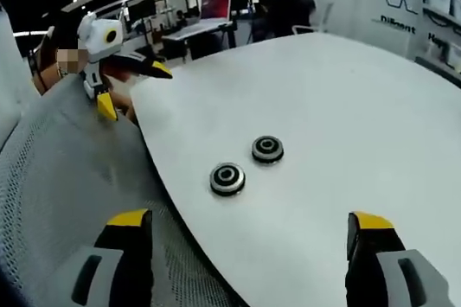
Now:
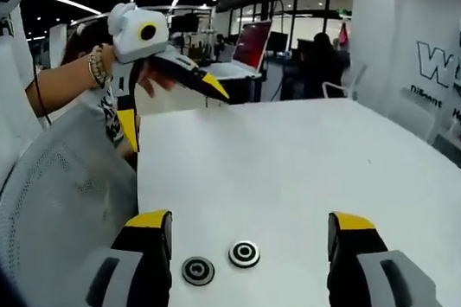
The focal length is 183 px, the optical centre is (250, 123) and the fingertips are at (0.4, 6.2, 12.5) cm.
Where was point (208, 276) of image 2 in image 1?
[238, 180]
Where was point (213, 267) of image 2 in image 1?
[242, 168]
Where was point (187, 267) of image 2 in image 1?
[216, 175]
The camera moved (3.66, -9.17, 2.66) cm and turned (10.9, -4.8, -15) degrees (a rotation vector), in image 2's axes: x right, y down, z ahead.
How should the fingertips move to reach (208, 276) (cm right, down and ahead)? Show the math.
In image 1: (238, 180)
Lens distortion: too large to triangulate
Estimated depth ≈ 16.7 cm
Right of the camera ≈ -5.3 cm
Down from the camera ≈ 19.1 cm
Offset = (right, down, depth) - fingertips = (-5.3, 19.1, 16.7) - (0.4, 6.2, 12.5) = (-5.7, 12.9, 4.2) cm
Would the fingertips close on that exact spot? no
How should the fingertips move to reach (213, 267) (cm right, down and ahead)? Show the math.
In image 1: (242, 168)
Lens distortion: too large to triangulate
Estimated depth ≈ 18.3 cm
Right of the camera ≈ -4.9 cm
Down from the camera ≈ 18.9 cm
Offset = (right, down, depth) - fingertips = (-4.9, 18.9, 18.3) - (0.4, 6.2, 12.5) = (-5.3, 12.7, 5.8) cm
Would the fingertips close on that exact spot? no
